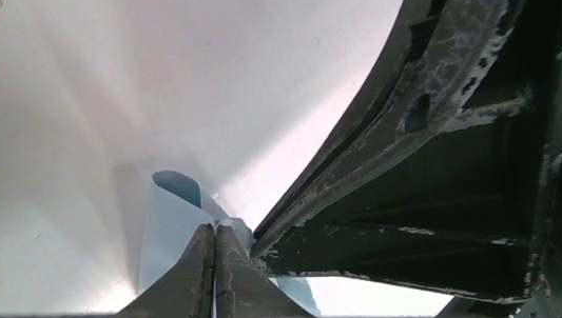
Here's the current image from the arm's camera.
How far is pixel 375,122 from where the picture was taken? Approximately 11.9 cm
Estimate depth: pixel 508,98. Approximately 9.5 cm
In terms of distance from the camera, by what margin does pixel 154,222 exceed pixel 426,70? Approximately 6.4 cm
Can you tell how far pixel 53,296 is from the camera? Approximately 15.4 cm
